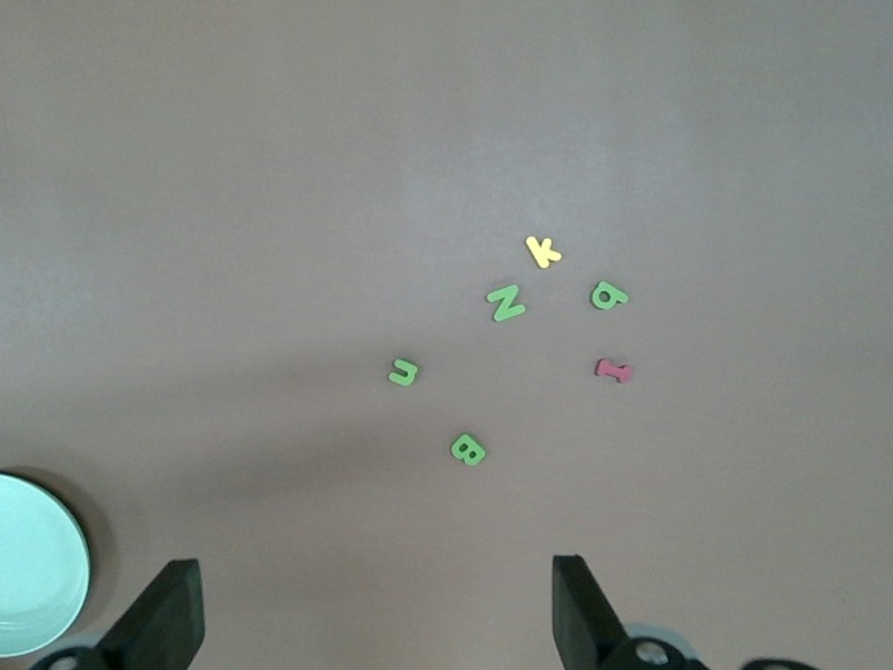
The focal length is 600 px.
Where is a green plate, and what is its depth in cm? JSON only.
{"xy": [5, 553], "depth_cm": 62.7}
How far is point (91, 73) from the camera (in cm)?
57.3
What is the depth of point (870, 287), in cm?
58.1
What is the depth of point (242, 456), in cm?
61.7
